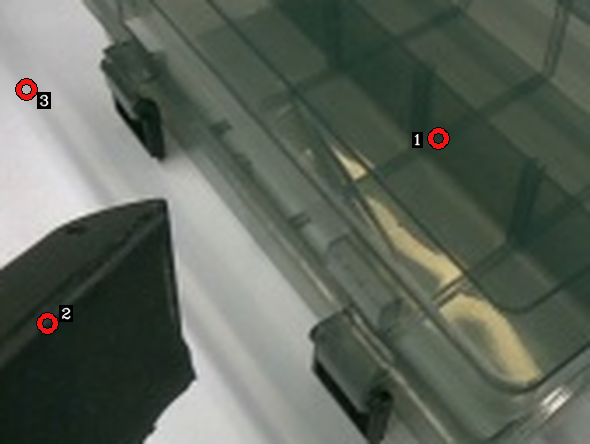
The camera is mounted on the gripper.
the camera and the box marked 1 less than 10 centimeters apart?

no

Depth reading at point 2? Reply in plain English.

7.4 centimeters, roughly.

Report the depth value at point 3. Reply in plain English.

Around 28.6 centimeters.

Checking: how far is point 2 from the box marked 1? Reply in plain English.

Roughly 18.1 centimeters in a straight line.

